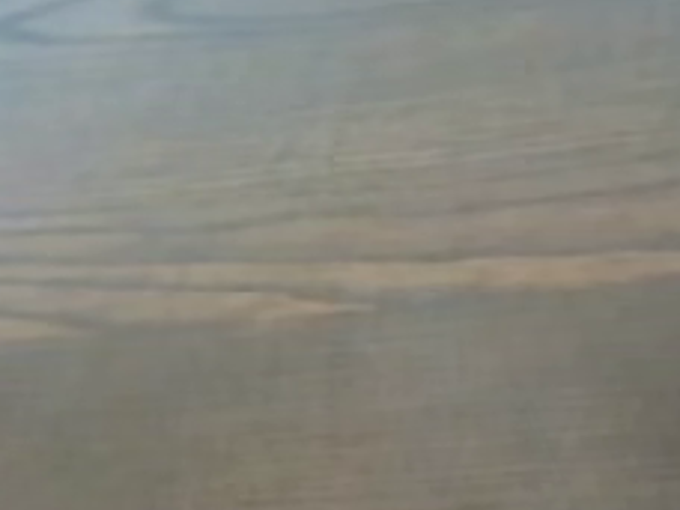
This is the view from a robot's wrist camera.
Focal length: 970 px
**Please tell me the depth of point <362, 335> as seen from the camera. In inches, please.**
12.7 in.

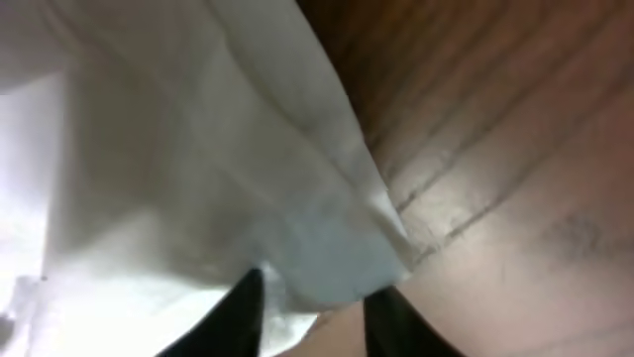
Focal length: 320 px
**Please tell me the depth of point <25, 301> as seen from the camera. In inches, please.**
4.0 in.

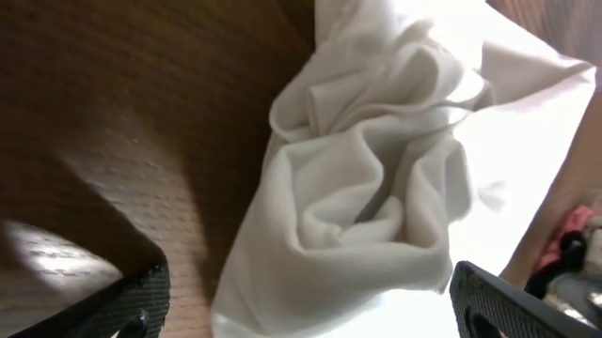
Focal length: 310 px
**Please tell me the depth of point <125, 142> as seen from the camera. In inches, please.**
3.1 in.

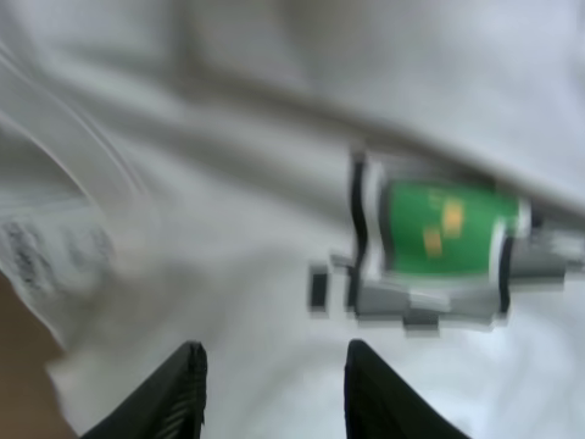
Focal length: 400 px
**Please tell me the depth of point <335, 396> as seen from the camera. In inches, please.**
8.6 in.

